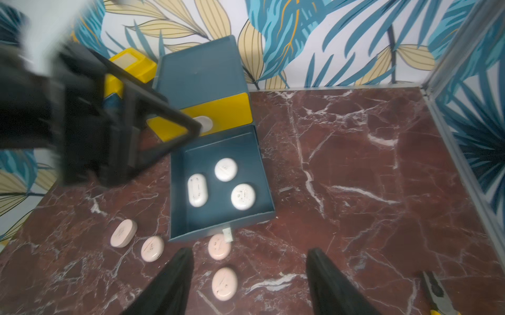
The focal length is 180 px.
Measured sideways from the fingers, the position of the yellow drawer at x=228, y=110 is 4 cm left.
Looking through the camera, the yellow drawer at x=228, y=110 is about 32 cm away.
